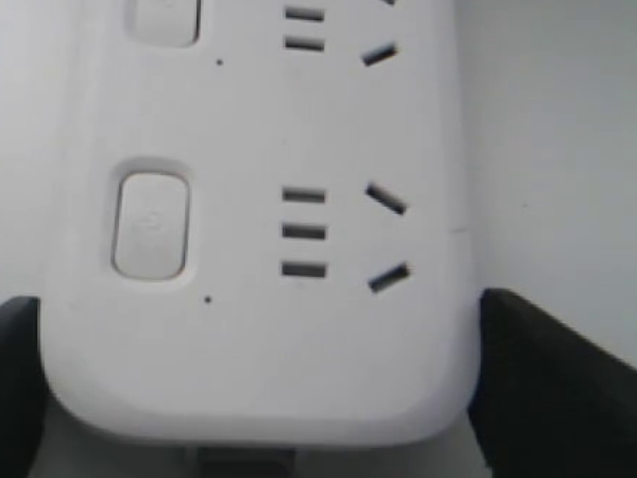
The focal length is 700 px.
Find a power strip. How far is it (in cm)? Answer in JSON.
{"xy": [260, 284], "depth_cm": 11.2}
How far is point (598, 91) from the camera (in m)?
0.169
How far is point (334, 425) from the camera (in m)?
0.107
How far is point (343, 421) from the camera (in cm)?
10.7
